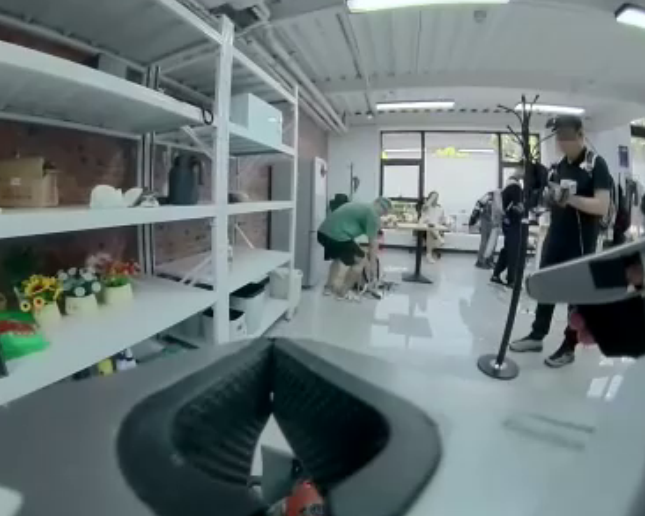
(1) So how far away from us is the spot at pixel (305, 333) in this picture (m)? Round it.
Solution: 2.09 m
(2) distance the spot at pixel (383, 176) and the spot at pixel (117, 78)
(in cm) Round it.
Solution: 555 cm
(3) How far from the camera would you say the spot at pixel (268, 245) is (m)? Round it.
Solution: 3.13 m
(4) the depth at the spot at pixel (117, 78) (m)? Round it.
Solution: 0.51 m
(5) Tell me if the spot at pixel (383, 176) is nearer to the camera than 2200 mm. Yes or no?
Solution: no
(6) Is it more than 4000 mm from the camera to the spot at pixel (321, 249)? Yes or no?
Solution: no
